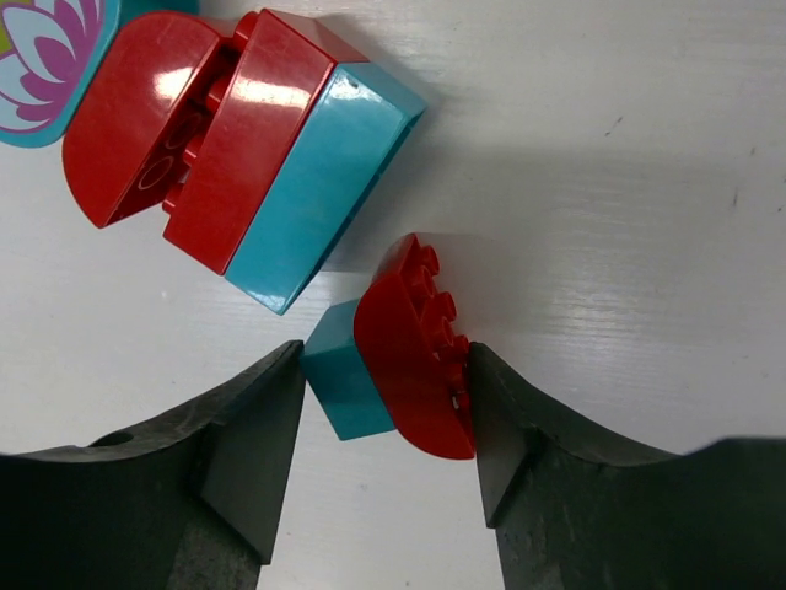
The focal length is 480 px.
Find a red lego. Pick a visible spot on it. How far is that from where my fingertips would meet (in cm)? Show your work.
Where the fingertips would meet: pixel (384, 353), depth ≈ 14.9 cm
Red lego: pixel (413, 355), depth ≈ 12.5 cm
Forward = object depth - fingertip depth = 12.5 - 14.9 = -2.4 cm
Right of the fingertips ≈ 0.8 cm
Down from the fingertips ≈ -0.2 cm
Straight-line distance = √(forward² + right² + down²) = √((-2.4)² + 0.8² + (-0.2)²) = 2.5 cm
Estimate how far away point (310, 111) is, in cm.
10.6
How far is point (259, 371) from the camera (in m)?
0.11
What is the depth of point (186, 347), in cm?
18.2
